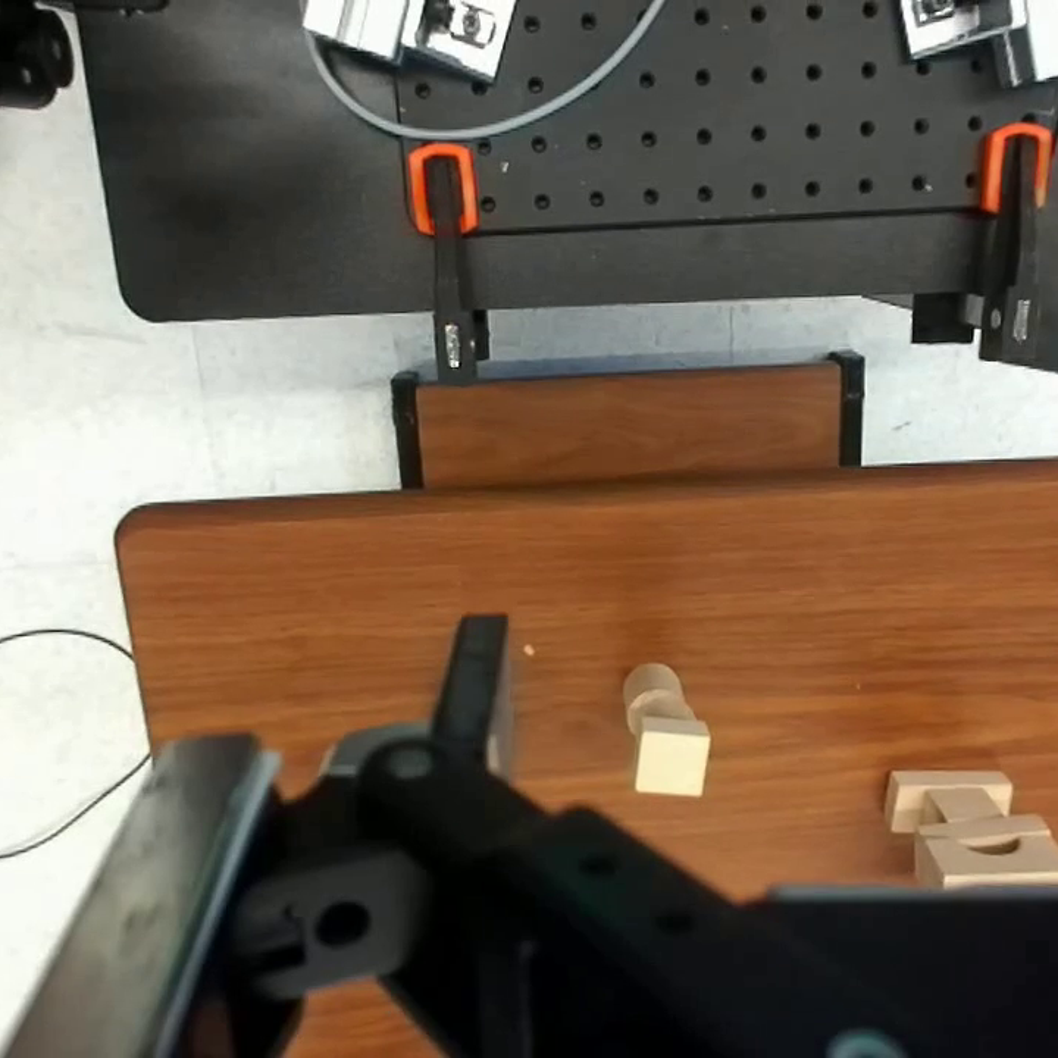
**Question:** gripper aperture needed for the block located at (675, 739), in centimetres?
**Answer:** approximately 3.2 cm

**Question:** How far into the scene is the block located at (675, 739), counting from the camera, in centimetres?
**Answer:** approximately 47.0 cm

